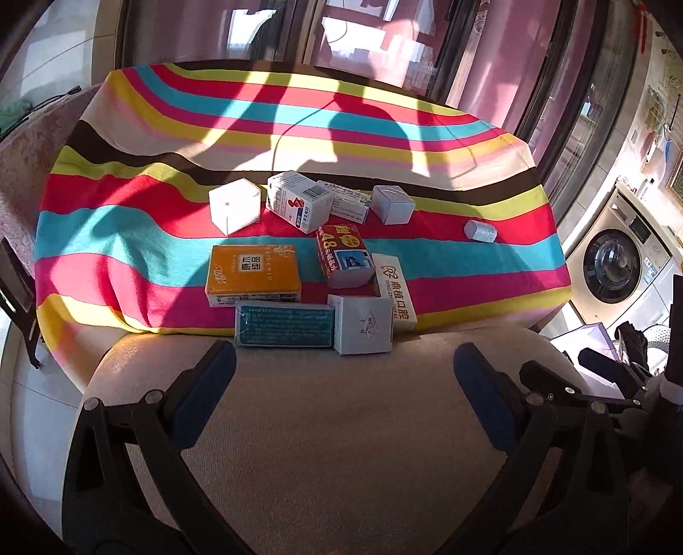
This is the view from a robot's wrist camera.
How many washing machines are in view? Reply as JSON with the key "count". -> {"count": 1}
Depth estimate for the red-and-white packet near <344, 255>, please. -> 9.0 inches.
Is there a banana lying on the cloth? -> No, there isn't.
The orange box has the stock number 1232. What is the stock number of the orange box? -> The orange box's stock number is 1232.
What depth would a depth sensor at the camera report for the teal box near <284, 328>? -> 6.9 inches.
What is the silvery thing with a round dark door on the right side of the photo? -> It is a front-loading washing machine.
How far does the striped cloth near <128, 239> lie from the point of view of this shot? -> 6.6 inches.
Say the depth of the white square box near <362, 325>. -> 7.0 inches.
